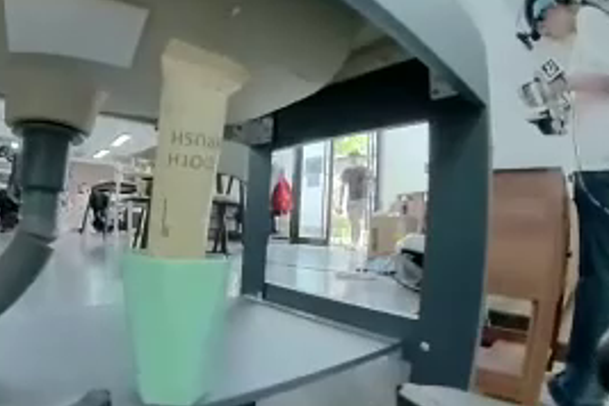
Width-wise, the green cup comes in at 0.056 m.
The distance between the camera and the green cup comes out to 0.188 m.
